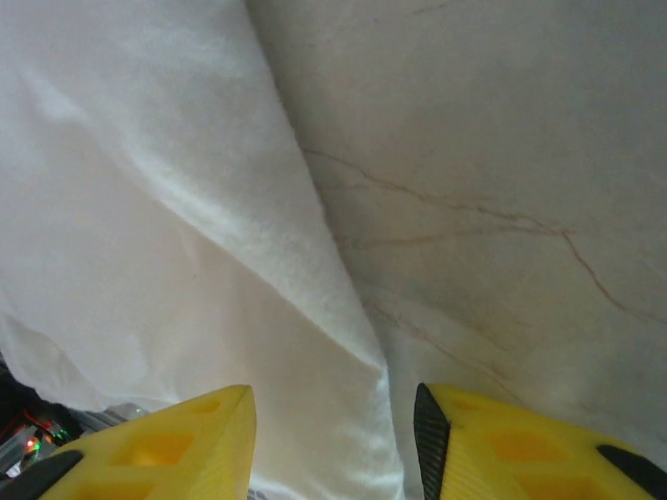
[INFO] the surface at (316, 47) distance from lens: 6.5 cm
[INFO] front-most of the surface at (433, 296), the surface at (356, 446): the surface at (433, 296)
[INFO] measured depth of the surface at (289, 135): 7.3 cm
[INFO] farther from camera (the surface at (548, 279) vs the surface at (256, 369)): the surface at (256, 369)
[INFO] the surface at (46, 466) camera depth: 6.1 cm
